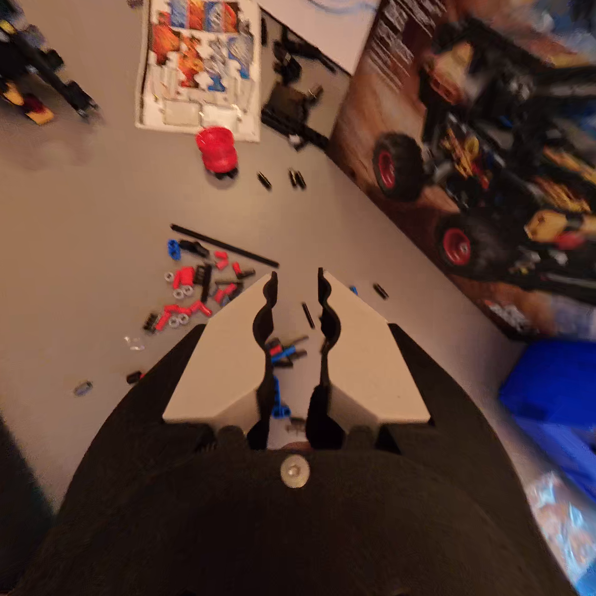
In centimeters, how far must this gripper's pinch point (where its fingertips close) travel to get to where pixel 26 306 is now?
20.6

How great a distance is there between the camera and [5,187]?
196mm

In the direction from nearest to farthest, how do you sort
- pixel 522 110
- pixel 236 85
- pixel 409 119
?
pixel 522 110 < pixel 409 119 < pixel 236 85

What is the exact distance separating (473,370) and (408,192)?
0.176 m

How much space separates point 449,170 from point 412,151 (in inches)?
1.18

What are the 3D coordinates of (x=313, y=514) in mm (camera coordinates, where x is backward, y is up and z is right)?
(-44, -38, 3)

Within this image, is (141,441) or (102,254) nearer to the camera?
(141,441)

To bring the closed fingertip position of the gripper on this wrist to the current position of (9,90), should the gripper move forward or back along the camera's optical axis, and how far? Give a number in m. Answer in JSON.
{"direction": "forward", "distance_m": 0.028}

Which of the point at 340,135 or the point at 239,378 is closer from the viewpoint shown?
the point at 239,378

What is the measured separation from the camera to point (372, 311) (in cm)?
10.1

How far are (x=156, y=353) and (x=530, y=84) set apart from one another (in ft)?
0.901

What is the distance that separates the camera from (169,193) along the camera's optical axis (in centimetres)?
21.7

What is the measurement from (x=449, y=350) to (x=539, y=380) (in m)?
0.068

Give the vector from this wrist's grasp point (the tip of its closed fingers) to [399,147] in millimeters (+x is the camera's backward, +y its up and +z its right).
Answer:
(-34, 98, 75)

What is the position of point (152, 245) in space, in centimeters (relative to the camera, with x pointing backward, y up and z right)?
(-20.8, 4.4, -12.1)

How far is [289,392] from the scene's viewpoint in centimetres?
20.8

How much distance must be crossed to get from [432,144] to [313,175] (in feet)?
0.348

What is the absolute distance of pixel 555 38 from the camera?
104 millimetres

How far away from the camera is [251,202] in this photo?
228 mm

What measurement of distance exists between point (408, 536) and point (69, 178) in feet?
0.973

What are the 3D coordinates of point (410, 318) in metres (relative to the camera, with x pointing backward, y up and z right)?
(-0.236, -0.019, 0.106)

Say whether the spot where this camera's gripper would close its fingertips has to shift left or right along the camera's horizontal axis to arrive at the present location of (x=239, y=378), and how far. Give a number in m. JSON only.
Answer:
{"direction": "left", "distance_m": 0.017}

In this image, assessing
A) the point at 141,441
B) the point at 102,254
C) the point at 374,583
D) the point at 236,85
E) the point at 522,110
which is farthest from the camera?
the point at 236,85

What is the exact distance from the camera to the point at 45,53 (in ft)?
0.634

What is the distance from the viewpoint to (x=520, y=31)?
0.109m

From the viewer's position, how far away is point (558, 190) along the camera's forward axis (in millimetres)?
138

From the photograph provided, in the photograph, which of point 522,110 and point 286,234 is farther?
point 286,234
